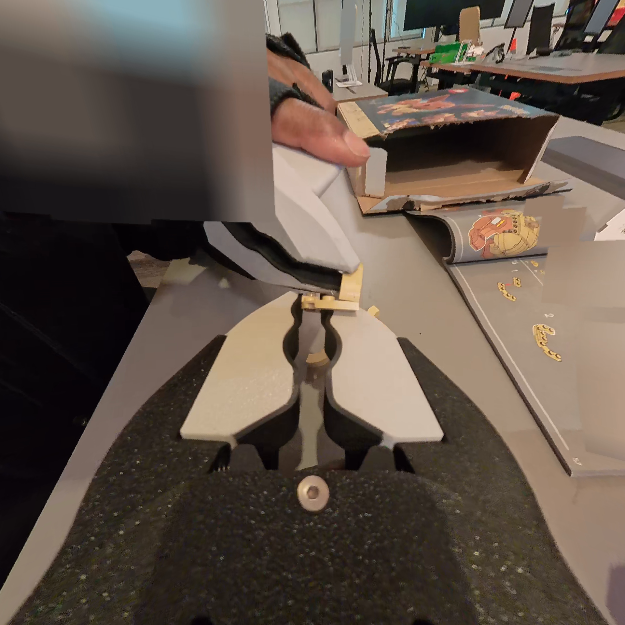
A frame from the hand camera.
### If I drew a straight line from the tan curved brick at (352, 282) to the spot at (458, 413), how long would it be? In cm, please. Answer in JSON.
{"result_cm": 5.7}

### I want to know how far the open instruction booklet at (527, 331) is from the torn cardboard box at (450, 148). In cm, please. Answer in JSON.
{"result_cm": 45.1}

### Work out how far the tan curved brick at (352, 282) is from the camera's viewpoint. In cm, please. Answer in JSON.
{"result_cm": 10.5}

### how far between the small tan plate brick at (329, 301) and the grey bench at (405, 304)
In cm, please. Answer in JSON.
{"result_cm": 15.3}

